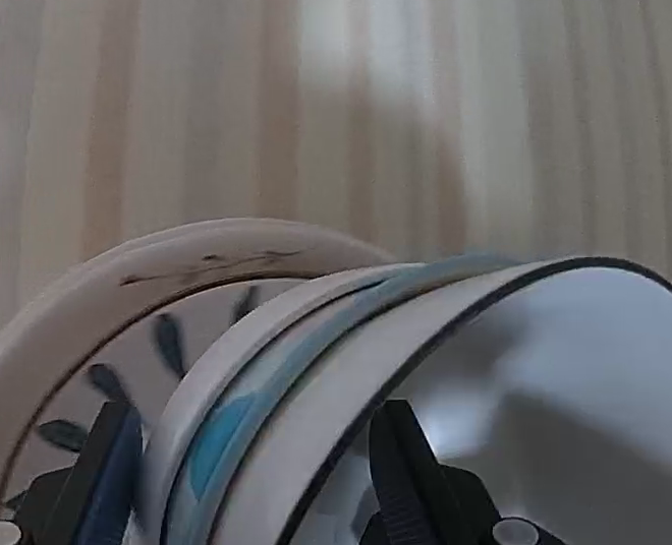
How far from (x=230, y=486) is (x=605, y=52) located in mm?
345

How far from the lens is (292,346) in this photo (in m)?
0.099

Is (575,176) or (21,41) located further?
(575,176)

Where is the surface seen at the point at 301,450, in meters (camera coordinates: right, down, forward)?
(-0.004, 0.024, 0.080)

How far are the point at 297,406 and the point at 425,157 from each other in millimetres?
195

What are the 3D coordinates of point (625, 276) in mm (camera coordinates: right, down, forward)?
(55, 1, 110)

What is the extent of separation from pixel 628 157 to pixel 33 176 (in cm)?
31.5

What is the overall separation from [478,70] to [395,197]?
82 millimetres

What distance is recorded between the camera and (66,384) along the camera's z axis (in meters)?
0.158

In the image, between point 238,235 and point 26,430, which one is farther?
point 238,235

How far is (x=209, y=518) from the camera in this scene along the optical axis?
0.085m

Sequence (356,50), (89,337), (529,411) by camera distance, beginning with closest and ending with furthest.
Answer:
(529,411), (89,337), (356,50)

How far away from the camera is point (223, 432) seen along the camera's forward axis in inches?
3.68

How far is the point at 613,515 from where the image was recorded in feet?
0.440

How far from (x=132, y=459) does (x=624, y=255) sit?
1.003 feet

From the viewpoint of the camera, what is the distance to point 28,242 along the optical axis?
0.631 feet

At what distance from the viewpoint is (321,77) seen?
0.244 metres

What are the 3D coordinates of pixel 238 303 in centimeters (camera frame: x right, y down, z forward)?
(-2.9, 0.9, 18.3)

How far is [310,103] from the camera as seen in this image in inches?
9.50

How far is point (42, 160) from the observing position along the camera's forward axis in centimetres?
19.5

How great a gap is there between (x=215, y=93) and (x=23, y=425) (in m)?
0.138

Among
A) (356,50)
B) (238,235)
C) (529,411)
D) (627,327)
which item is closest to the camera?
(627,327)

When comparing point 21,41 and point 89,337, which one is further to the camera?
point 21,41
